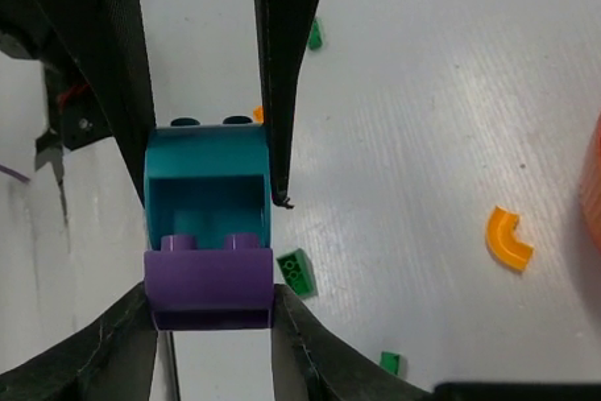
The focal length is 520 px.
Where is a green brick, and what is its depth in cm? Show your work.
Location: (293, 264)
Endpoints: (290, 253), (305, 296)
Size in pixels = √((305 − 290)² + (296 − 253)²) = 46 px
Physical size ≈ 3.3 cm
Depth = focal length × physical size ÷ size in pixels = 520 × 3.3 ÷ 46 = 37.3 cm
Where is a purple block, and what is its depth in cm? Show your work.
Location: (199, 290)
Endpoints: (145, 282), (272, 282)
Size in pixels = 272 − 145 = 127 px
Physical size ≈ 3.0 cm
Depth = focal length × physical size ÷ size in pixels = 520 × 3.0 ÷ 127 = 12.3 cm
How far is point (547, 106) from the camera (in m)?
0.339
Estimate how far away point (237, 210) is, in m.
0.133
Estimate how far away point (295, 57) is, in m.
0.118
